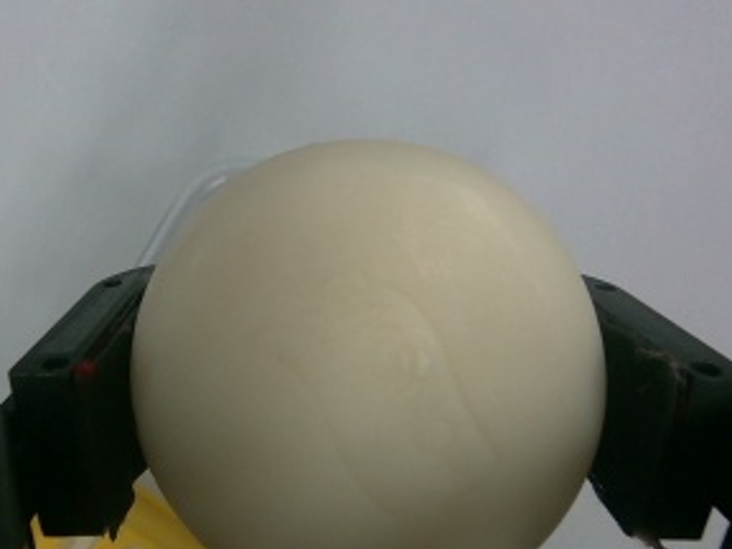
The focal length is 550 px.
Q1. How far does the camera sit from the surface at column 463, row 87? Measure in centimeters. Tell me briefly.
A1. About 18.5 cm.

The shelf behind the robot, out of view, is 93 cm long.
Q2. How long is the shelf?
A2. The shelf is 93 cm long.

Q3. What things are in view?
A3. pale ball, black gripper jaws, something yellow, pale surface

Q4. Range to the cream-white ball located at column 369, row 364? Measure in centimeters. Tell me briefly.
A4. Close to 6.8 cm.

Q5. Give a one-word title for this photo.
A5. Grasp

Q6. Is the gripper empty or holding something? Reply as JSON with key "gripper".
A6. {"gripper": "holding something"}

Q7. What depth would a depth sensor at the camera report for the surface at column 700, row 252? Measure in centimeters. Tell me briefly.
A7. The depth is 18.6 cm.

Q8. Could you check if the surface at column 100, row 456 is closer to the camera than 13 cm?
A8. yes

